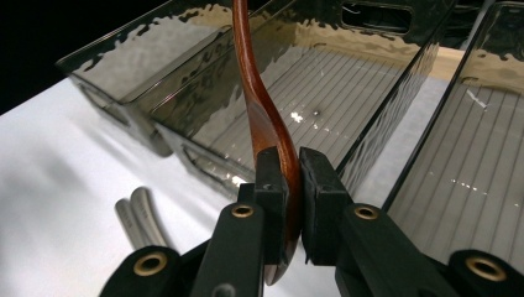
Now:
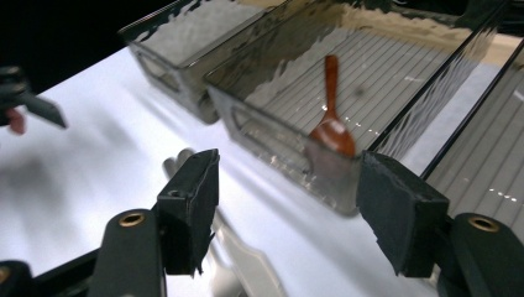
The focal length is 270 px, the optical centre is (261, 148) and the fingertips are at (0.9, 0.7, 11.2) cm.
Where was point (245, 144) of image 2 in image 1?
[202, 178]
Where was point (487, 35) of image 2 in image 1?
[431, 53]
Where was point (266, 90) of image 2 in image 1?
[222, 117]
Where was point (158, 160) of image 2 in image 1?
[111, 201]
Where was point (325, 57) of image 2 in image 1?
[282, 77]
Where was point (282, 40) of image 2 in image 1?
[234, 64]
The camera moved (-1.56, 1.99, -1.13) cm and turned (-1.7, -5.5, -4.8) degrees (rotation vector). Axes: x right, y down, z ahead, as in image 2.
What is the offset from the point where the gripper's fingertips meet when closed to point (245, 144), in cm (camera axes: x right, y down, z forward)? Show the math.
In image 1: (202, 178)
Lens distortion: small
Corrected for the turn = (202, 178) rotated by (1.7, 5.5, 4.8) degrees = (227, 166)
Parallax in y = 166 - 144 = 22 px
Pixels from centre = 166 - 148 = 18 px
Depth = (focal length * move down - pixels from centre * move ahead) / parallax = (270 * 1.99 - 18 * (-1.13)) / 22 = (537.3 - (-20.34)) / 22 = 557.64 / 22 = 25.3 cm
Right of the camera = (x - centre x) * depth / focal length = (245 - 261) * 25.3 / 270 = -1.5 cm
Down from the camera = (y - centre y) * depth / focal length = (144 - 148) * 25.3 / 270 = -0.4 cm
From the fingertips = (right, down, depth) - fingertips = (-1.5, -0.4, 25.3) - (0.9, 0.7, 11.2) = (-2.4, -1.1, 14.1) cm
Is that point where the fingertips would close? no
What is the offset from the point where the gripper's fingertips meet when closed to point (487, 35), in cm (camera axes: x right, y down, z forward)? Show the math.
In image 1: (431, 53)
Lens distortion: small
Corrected for the turn = (431, 53) rotated by (1.7, 5.5, 4.8) degrees = (480, 54)
Parallax in y = 54 - 35 = 19 px
Pixels from centre = 54 - 148 = -94 px
Depth = (focal length * move down - pixels from centre * move ahead) / parallax = (270 * 1.99 - (-94) * (-1.13)) / 19 = (537.3 - 106.22) / 19 = 431.08 / 19 = 22.7 cm
Right of the camera ≈ 19.2 cm
Down from the camera ≈ -9.6 cm
From the fingertips = (right, down, depth) - fingertips = (19.2, -9.6, 22.7) - (0.9, 0.7, 11.2) = (18.3, -10.3, 11.5) cm
Is that point where the fingertips would close? no
